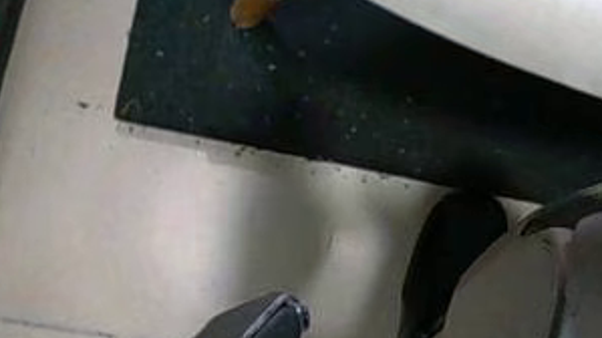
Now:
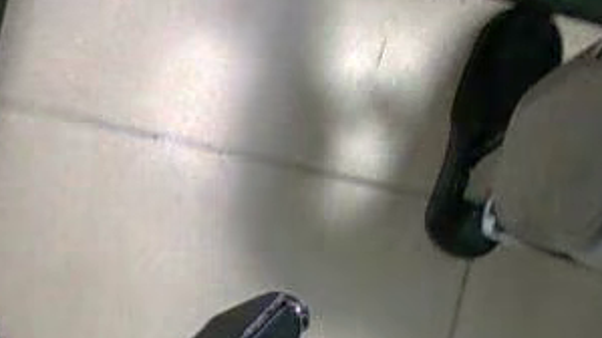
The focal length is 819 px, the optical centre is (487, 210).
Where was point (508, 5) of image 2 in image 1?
[450, 190]
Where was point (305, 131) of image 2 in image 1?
hidden
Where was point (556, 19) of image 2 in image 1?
[499, 200]
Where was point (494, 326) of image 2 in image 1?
out of view
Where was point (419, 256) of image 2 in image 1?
out of view
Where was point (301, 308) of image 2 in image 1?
on the gripper
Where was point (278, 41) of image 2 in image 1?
[230, 238]
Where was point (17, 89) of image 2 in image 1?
out of view
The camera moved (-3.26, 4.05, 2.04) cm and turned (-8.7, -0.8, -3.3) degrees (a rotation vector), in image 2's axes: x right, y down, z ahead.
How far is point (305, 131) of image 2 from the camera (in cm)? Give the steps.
In image 1: hidden, so can't triangulate
Estimated depth ≈ 61.8 cm
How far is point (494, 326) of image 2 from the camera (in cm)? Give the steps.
In image 1: out of view, so can't triangulate
Estimated depth ≈ 67.5 cm
